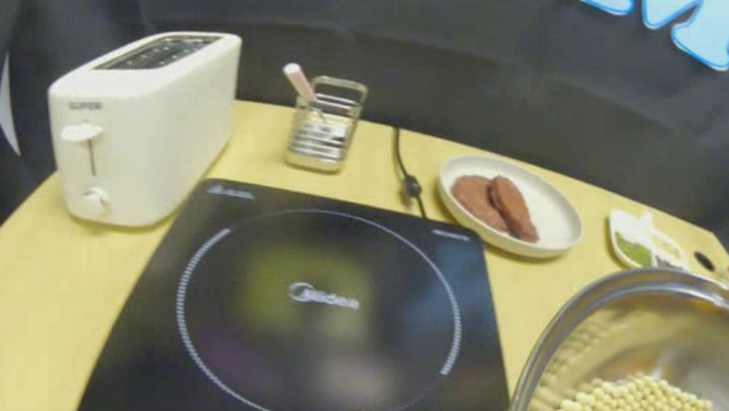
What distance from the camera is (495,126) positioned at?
76.4 centimetres

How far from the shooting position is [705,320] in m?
0.19

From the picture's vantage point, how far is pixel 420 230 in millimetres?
413

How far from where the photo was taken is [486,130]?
77.0 cm

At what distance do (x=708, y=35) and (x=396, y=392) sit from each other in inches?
34.59

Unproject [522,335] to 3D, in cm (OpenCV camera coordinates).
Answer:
(15.9, 14.6, 39.1)

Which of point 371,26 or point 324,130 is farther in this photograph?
point 371,26

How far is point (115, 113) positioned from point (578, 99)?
2.385 ft

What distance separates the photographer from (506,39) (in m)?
0.66

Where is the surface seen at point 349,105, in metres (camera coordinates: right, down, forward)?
(-0.024, -0.160, 0.584)

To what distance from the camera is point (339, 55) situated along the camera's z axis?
2.282 ft

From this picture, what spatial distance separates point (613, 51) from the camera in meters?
0.64

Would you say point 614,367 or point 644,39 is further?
point 644,39

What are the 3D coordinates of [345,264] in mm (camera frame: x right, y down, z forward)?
(-16, 55, 351)

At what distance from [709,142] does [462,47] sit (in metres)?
0.58

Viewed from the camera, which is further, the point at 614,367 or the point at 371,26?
the point at 371,26

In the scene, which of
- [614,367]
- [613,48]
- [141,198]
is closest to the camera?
[614,367]

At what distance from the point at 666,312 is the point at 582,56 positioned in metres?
0.64

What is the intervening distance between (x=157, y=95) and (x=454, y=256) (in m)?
0.32

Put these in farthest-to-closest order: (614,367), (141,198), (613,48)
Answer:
(613,48) → (141,198) → (614,367)

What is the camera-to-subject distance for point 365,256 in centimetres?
36.5

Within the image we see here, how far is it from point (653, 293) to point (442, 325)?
0.17 meters

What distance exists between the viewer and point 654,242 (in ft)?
2.00
